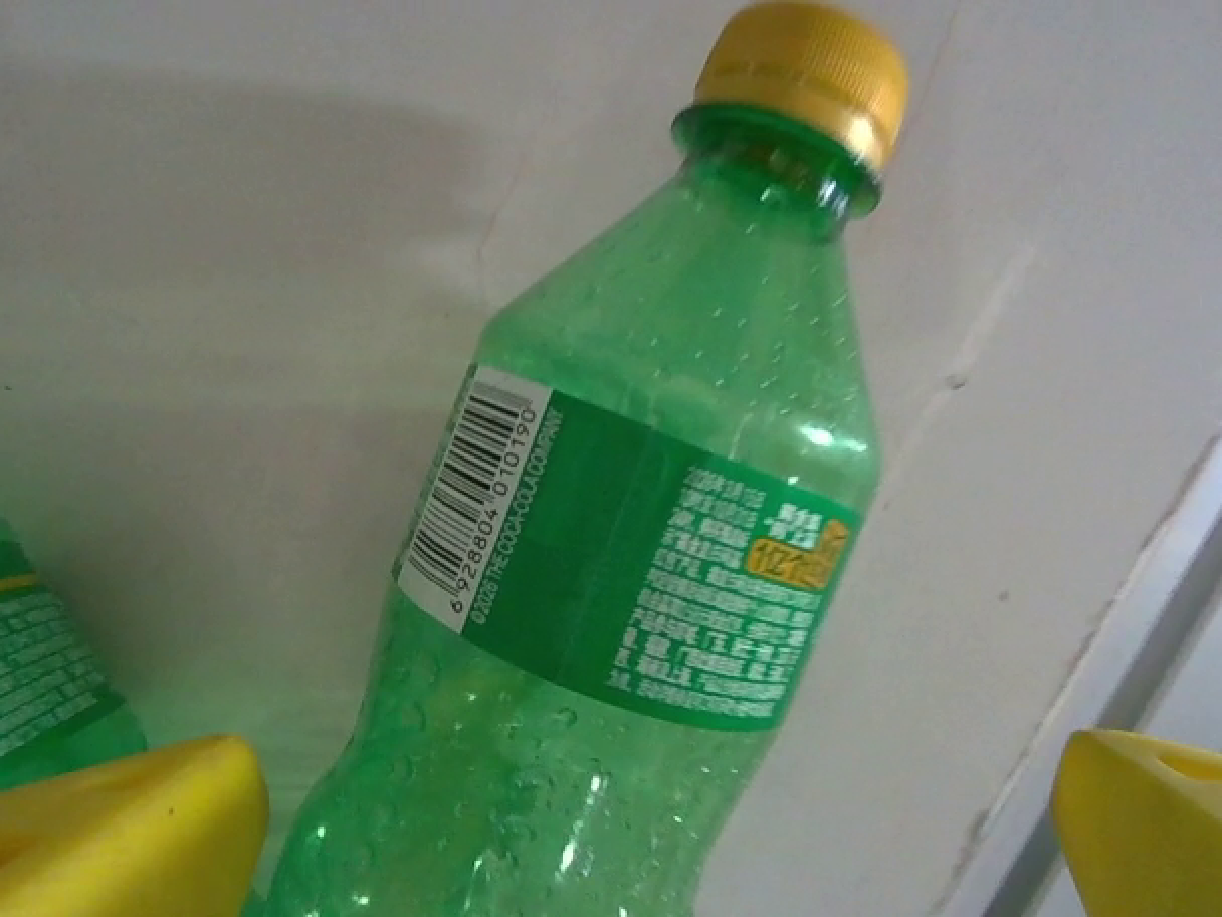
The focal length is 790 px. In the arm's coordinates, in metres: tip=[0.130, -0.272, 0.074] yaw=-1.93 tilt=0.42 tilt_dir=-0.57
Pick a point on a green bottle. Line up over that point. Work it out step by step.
Green bottle: at (624, 584)
Spot straight below the gripper: (655, 767)
Offset right in the image ≈ -0.004 m
Offset up in the image ≈ 0.023 m
Image right, in the arm's axes = (cos(yaw), sin(yaw)) = (cos(-1.93), sin(-1.93)) = (-0.352, -0.936)
Image up, in the arm's axes = (-sin(yaw), cos(yaw)) = (0.936, -0.352)
Move = offset right × image right + offset up × image up = -0.004 × (-0.352, -0.936) + 0.023 × (0.936, -0.352) = (0.023, -0.004) m
Goal = tip + move = (0.130, -0.272) + (0.023, -0.004) = (0.153, -0.276) m
Distance to move = √(0.023² + (-0.004)²) = 0.023 m
Lined up before moving (within 0.02 m)? 0.023 ≥ 0.02, so no
